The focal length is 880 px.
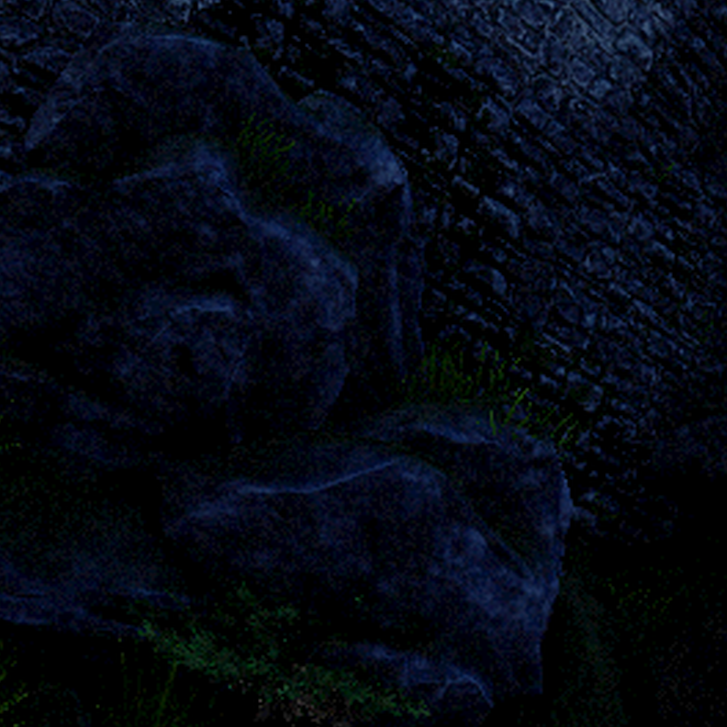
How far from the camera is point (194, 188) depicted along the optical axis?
9.21m

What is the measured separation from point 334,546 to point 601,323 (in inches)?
335

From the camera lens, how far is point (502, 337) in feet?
47.2

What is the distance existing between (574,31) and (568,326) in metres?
4.71

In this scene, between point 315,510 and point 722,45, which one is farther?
point 722,45

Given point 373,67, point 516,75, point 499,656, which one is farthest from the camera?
point 516,75

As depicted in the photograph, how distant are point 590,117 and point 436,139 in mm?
3338

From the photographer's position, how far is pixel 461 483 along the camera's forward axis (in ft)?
30.0

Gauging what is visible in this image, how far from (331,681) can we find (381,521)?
180 cm

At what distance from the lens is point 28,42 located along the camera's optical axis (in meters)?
11.8

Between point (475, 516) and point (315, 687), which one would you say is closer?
point (315, 687)

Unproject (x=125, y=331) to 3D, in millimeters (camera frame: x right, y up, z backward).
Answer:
(-2282, 234, -8756)

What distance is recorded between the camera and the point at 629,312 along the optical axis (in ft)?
51.1

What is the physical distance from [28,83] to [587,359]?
30.2 ft

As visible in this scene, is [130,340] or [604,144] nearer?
[130,340]

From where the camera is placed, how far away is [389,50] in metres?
13.6

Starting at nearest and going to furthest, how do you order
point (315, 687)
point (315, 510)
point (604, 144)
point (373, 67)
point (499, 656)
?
point (315, 687), point (315, 510), point (499, 656), point (373, 67), point (604, 144)

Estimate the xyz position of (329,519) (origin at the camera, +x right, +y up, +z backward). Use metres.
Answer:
(-0.32, -1.52, -8.32)

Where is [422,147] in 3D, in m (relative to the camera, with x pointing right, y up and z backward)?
(0.90, 3.07, -13.87)

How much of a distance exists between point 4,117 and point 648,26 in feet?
34.9

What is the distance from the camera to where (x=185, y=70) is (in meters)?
10.5

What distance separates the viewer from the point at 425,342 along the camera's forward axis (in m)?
13.4

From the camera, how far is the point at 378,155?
36.9 feet
